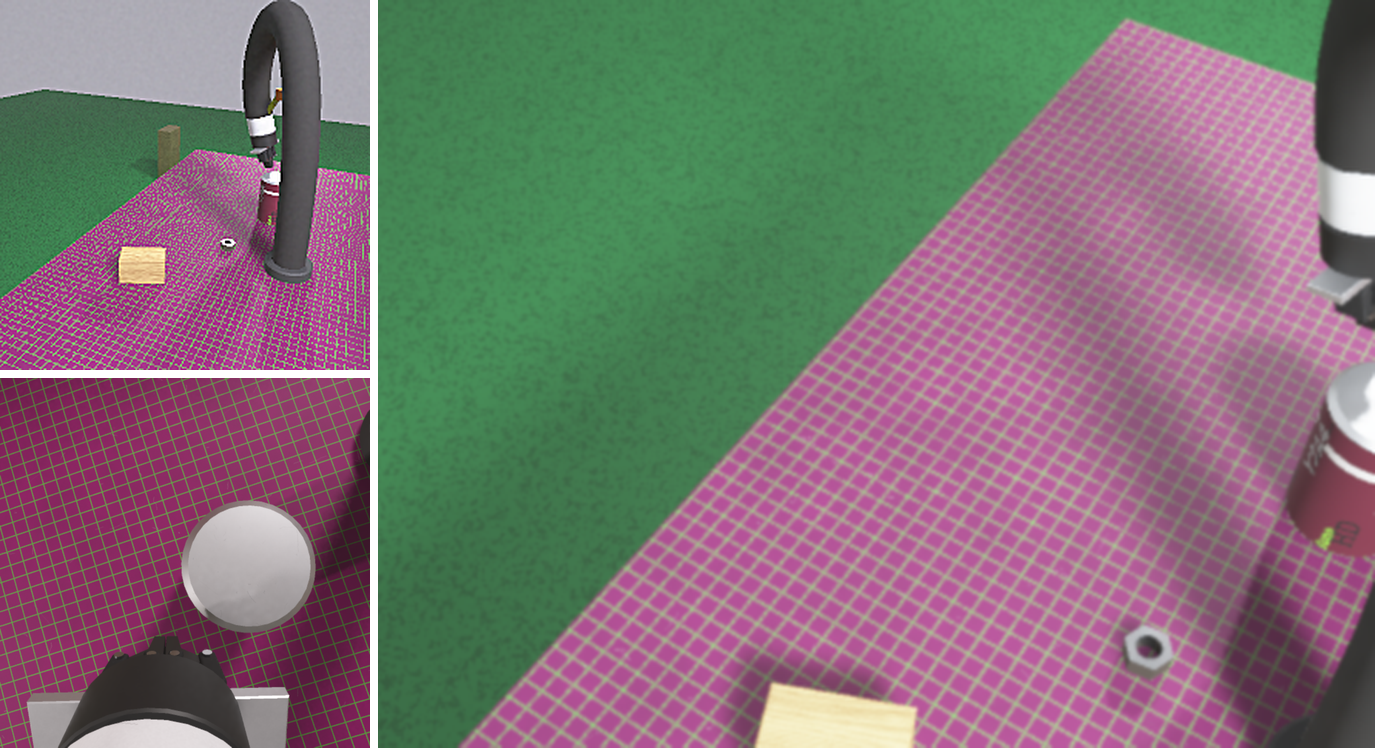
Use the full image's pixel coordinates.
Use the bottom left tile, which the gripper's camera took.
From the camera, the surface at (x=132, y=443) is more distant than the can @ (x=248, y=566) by 4.9 in.
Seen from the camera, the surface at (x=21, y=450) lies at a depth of 11.8 in.
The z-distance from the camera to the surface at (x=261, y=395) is 11.3 in.
